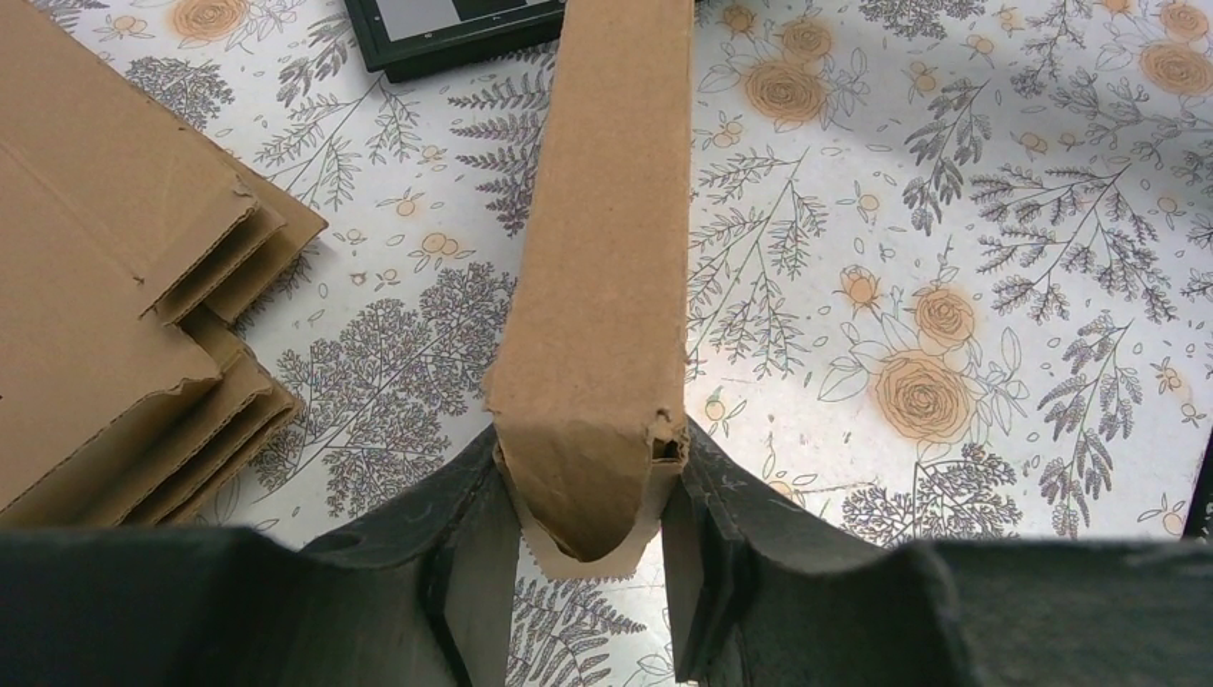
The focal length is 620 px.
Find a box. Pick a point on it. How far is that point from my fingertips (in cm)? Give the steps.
Where the fingertips would meet: at (600, 427), depth ~ 14.9 cm
Box: at (582, 382), depth ~ 9.8 cm
Ahead = object depth - fingertip depth = 9.8 - 14.9 = -5.1 cm
Right of the fingertips ~ -0.2 cm
Down from the fingertips ~ -1.4 cm
Distance = sqrt(ahead**2 + right**2 + down**2) = sqrt((-5.1)**2 + (-0.2)**2 + (-1.4)**2) = 5.3 cm
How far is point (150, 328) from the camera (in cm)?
23.1
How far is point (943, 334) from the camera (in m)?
0.269
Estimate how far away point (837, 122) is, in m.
0.313
